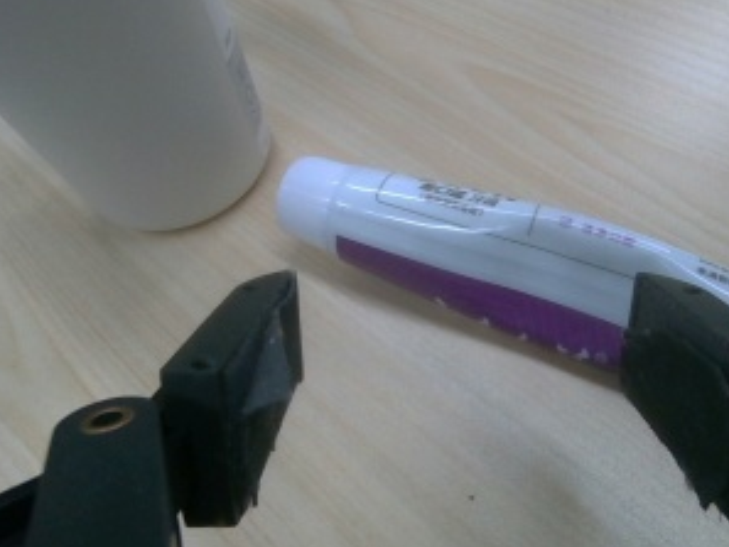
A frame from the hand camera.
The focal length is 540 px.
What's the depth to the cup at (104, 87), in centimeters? 14.2 centimeters
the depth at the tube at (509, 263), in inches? 5.6 inches
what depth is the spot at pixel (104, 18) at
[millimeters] 128 millimeters
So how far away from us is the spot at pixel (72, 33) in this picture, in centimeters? 12.8 centimeters
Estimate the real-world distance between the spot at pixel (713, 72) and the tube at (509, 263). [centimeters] 13.9 centimeters
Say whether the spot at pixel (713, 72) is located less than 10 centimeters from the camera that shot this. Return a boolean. false
